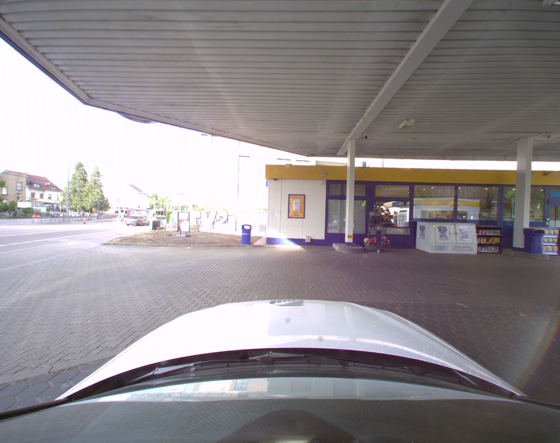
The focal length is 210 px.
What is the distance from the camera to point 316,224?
9.33 meters

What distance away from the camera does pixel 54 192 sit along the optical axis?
69657 mm

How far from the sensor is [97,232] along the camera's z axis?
1910 cm

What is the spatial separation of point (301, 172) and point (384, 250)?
15.5 ft

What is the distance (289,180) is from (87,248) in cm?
1029

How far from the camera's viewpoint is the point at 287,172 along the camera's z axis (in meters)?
9.29

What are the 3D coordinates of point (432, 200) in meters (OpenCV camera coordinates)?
(10.00, -1.30, 14.09)

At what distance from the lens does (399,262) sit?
6669 millimetres

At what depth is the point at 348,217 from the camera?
8.39 metres

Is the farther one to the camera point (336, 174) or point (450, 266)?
point (336, 174)

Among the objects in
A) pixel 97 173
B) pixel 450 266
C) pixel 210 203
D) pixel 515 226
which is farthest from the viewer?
pixel 97 173

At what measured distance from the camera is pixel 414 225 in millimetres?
9225

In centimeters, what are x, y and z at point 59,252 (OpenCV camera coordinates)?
(-968, 139, 904)

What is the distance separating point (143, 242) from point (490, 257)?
15.2 metres

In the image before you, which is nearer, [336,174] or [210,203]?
[336,174]

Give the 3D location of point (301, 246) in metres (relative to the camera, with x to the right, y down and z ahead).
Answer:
(0.78, 1.14, 9.23)

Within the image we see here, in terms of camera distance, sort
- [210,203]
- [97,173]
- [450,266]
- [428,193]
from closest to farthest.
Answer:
[450,266]
[428,193]
[210,203]
[97,173]

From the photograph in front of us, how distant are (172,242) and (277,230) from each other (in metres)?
5.41

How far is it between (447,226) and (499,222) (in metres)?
3.03

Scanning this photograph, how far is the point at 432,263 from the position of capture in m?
6.67

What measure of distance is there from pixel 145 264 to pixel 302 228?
5.98 meters

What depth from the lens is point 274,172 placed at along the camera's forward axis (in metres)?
9.28

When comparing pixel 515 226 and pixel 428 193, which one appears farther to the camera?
pixel 428 193
